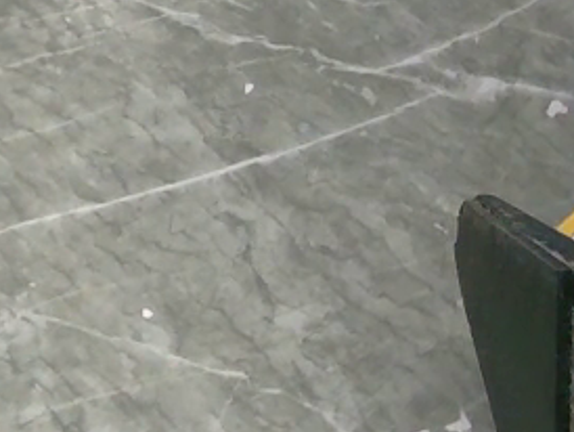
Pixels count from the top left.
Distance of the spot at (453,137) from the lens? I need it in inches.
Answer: 14.6 inches
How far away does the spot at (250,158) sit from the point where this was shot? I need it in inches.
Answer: 14.2 inches
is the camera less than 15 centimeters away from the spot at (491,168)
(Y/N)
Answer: N
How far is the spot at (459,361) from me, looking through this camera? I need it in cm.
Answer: 34.7 centimeters
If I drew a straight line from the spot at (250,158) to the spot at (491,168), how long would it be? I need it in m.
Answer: 0.107 meters
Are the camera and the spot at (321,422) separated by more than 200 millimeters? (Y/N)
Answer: Y
